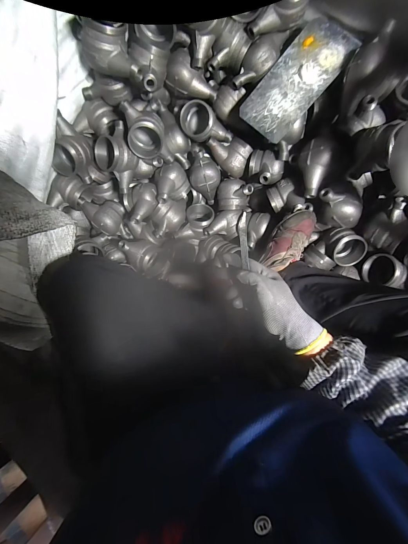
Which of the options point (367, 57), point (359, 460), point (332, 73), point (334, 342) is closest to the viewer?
point (359, 460)

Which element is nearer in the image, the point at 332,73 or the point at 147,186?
the point at 332,73

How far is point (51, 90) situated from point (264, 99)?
40.8 cm

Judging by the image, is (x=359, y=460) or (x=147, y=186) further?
(x=147, y=186)

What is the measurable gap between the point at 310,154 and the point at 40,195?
538mm

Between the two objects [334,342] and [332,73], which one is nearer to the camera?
[334,342]

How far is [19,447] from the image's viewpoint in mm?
365

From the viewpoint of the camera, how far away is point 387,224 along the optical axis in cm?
52.6

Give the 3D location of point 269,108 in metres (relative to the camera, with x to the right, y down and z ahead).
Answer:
(0.139, -0.346, 0.530)

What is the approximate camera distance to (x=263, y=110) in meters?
0.533

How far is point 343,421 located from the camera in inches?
8.72

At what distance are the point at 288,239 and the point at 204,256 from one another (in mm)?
258

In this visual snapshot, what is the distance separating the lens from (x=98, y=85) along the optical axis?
54.5 centimetres

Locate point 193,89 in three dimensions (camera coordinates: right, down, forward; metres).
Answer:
(-0.023, -0.406, 0.560)

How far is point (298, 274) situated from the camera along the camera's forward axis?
1.663 ft

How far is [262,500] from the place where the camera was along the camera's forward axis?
0.176 metres

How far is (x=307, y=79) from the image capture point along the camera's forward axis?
1.660 ft

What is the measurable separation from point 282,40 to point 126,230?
22.56 inches

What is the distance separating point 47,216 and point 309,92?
53.9 centimetres

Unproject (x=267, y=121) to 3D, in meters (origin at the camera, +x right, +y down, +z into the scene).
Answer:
(0.134, -0.317, 0.531)

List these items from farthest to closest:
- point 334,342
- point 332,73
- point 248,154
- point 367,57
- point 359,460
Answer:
point 248,154, point 332,73, point 367,57, point 334,342, point 359,460

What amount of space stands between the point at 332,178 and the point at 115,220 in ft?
1.784

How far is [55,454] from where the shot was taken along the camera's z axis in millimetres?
370
